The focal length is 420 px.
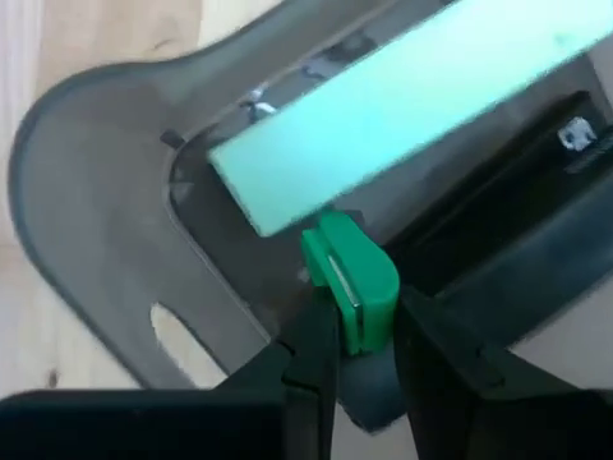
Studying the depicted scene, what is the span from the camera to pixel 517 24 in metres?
0.105

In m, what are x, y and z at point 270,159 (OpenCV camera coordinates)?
(-0.010, -0.019, 0.111)

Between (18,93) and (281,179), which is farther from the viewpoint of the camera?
(18,93)

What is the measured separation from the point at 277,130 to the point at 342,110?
0.018 m

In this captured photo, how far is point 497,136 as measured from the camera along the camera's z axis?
170 millimetres

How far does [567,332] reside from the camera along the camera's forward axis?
0.189 metres

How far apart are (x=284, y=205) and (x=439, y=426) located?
67 mm

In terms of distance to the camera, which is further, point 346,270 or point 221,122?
point 221,122

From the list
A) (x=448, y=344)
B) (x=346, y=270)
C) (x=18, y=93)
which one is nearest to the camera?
(x=448, y=344)

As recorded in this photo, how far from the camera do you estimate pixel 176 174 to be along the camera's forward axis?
5.77 inches

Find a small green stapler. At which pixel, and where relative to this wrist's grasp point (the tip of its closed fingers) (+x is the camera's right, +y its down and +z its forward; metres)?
[350,284], offset (-0.005, -0.006, -0.011)

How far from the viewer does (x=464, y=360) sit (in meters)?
0.065

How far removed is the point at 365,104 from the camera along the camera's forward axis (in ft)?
0.352

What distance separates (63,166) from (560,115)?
0.186 m

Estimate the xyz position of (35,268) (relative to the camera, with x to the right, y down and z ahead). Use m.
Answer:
(-0.092, 0.013, 0.143)

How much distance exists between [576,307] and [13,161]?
0.236 m

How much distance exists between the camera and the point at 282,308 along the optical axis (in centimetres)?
15.6

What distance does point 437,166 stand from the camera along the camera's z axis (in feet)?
0.544
